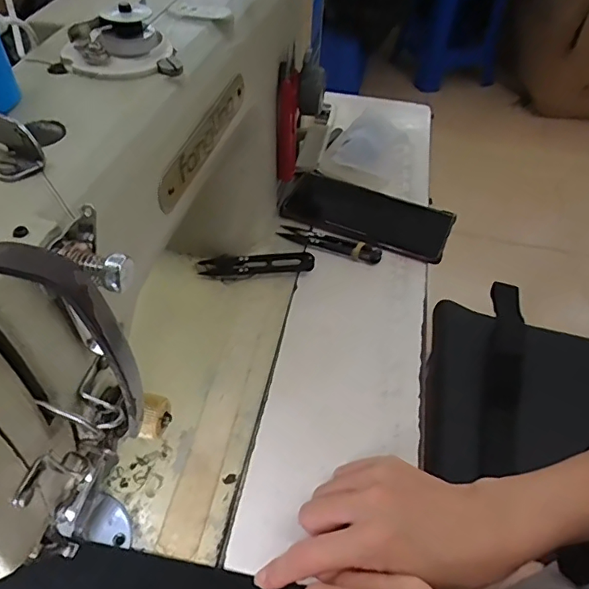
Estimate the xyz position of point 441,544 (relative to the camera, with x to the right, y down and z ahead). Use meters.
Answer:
(0.077, 0.132, 0.272)

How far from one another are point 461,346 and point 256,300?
700mm

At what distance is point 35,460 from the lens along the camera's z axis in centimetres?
18.7

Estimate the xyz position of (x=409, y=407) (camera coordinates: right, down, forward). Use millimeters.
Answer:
(86, 84, 385)

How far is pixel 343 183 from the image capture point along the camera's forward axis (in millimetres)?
553

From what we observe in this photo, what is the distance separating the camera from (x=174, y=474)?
0.341m

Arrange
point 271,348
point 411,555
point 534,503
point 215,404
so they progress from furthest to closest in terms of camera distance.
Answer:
1. point 271,348
2. point 215,404
3. point 534,503
4. point 411,555

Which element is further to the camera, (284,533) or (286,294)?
(286,294)

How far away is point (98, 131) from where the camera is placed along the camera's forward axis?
20.9 cm

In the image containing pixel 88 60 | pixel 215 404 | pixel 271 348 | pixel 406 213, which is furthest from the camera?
pixel 406 213

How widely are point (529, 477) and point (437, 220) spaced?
28.2 cm

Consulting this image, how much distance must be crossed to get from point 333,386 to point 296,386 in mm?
28

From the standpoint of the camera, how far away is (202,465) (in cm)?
34.5

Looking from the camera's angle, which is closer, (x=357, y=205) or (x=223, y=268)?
(x=223, y=268)

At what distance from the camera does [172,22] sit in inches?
11.00

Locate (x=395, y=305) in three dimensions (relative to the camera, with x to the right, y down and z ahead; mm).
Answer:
(89, 10, 455)

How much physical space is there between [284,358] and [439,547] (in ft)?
0.589

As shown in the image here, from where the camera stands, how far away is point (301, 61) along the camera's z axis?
1.365 feet

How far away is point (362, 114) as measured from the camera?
1.880 feet

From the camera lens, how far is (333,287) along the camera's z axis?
17.99 inches

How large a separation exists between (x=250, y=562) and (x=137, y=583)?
2.55 inches

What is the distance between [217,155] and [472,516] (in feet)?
0.827

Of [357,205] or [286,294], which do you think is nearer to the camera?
[286,294]
